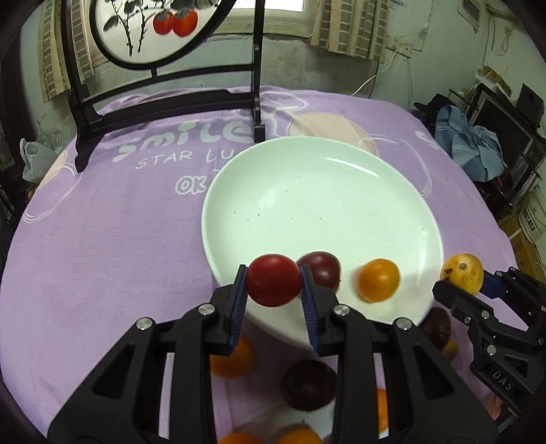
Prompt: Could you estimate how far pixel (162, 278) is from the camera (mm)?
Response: 167 millimeters

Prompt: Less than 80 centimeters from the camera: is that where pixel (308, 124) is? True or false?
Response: true

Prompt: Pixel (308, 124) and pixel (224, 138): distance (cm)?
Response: 14.3 centimeters

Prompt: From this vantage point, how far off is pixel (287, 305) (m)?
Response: 0.158 meters

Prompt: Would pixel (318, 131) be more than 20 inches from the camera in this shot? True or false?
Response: false

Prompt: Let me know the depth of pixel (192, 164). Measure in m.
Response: 0.252 meters

